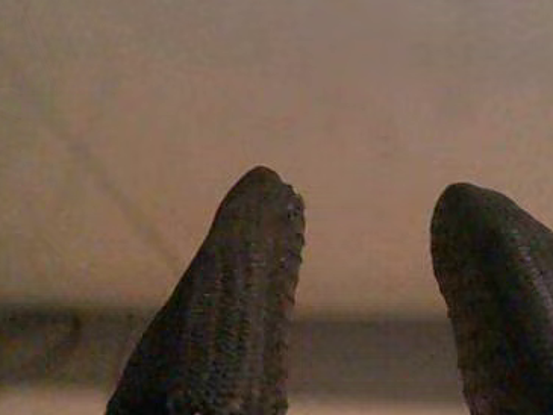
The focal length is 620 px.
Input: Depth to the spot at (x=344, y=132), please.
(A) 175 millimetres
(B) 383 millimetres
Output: B
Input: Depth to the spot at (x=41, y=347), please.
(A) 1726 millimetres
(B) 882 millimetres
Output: B
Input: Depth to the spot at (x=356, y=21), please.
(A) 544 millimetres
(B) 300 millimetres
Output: B
